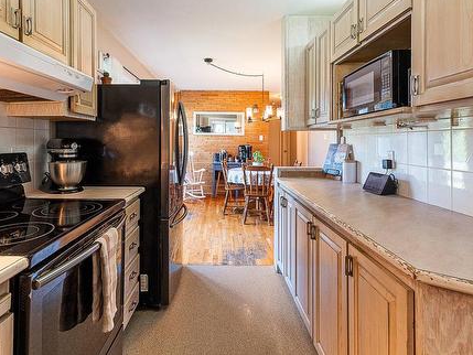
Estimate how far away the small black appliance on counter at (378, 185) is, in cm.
178.5
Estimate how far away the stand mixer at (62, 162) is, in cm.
187.9
